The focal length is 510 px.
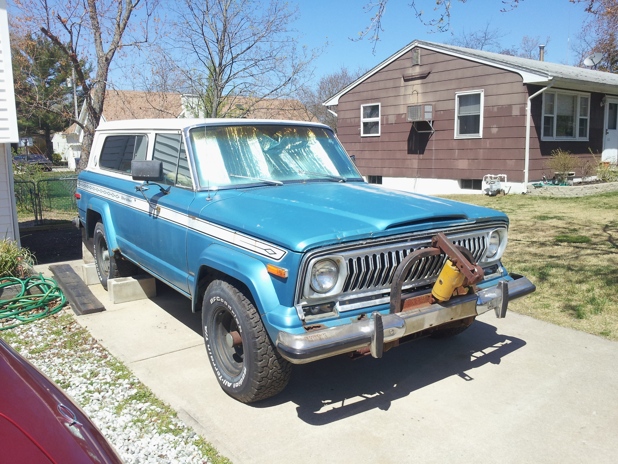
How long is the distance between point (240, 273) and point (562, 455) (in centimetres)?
225

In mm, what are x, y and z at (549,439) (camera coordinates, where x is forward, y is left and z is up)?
(3172, -1507, -1299)

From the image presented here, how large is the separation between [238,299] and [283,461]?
104 centimetres

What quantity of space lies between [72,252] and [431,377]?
7.06 meters

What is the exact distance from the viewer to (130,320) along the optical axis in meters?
5.36

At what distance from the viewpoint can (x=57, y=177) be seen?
13.5 metres

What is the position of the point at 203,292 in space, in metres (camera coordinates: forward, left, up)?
(4.11, 0.85, -0.49)

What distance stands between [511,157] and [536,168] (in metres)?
0.77

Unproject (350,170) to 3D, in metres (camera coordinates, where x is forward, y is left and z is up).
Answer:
(5.07, -0.42, 0.62)

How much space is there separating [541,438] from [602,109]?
1590 centimetres

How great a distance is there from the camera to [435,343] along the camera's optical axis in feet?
15.7

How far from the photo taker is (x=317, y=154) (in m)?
4.96

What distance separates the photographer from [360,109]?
18266 mm

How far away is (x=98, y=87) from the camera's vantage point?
486 inches

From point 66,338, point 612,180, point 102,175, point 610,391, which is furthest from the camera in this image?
point 612,180

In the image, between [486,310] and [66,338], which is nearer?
[486,310]

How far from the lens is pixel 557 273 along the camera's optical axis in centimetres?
642

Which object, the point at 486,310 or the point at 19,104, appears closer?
the point at 486,310

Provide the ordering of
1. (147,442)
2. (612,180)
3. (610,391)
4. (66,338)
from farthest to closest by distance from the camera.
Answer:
(612,180), (66,338), (610,391), (147,442)

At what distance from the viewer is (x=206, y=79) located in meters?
13.1

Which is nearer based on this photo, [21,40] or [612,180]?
[21,40]

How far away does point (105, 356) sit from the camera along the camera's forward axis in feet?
14.6

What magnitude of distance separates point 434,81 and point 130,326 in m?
13.3
